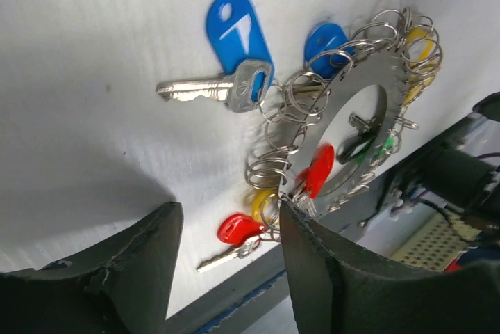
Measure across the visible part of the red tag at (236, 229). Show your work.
Physical span ≈ 2.6 cm
Edge pixels: (220, 239), (253, 220)
Span in pixels = sqrt((253 - 220)^2 + (239 - 220)^2) = 38 px
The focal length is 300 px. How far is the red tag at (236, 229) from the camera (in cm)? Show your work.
Depth = focal length * physical span / span in pixels = 300 * 2.6 / 38 = 20.5 cm
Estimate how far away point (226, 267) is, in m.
0.228
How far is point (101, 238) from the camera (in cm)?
14.0
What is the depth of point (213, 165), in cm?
16.2
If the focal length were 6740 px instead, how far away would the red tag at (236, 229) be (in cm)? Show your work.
Depth = focal length * physical span / span in pixels = 6740 * 2.6 / 38 = 461.2 cm
